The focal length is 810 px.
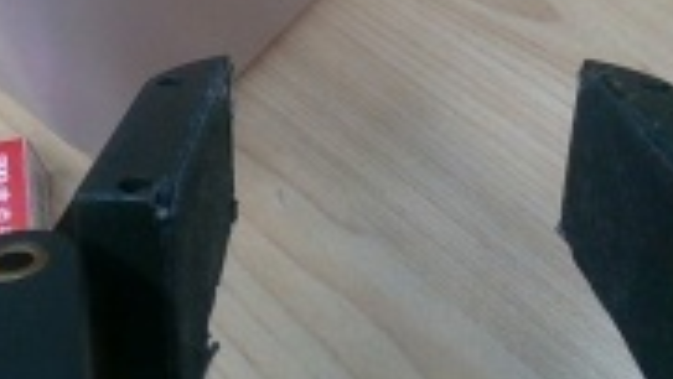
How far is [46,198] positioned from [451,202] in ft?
0.357

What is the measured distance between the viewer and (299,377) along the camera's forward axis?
0.204 m

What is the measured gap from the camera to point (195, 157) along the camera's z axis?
0.085 metres

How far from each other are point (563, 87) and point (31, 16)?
0.503 ft

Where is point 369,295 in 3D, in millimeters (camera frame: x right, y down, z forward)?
(9, 27, 213)

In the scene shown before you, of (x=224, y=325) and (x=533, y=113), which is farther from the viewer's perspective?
(x=533, y=113)

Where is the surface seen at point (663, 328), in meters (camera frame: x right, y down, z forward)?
(0.033, 0.014, 0.083)

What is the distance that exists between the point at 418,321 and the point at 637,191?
5.05 inches

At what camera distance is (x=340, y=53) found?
0.788 feet

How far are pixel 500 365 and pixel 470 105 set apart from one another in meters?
0.073

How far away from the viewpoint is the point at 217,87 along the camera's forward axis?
0.103 meters

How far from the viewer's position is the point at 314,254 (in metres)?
0.216

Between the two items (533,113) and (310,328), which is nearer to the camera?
(310,328)

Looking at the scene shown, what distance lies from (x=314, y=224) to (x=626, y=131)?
0.446ft

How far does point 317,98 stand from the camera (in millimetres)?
234

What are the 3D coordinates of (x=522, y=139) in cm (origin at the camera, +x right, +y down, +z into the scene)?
(5.3, -1.5, 23.2)

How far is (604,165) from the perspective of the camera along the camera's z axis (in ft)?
0.313

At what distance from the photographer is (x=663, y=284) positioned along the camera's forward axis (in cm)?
8.3

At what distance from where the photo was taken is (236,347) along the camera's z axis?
0.206 meters

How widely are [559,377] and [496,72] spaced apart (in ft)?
0.287
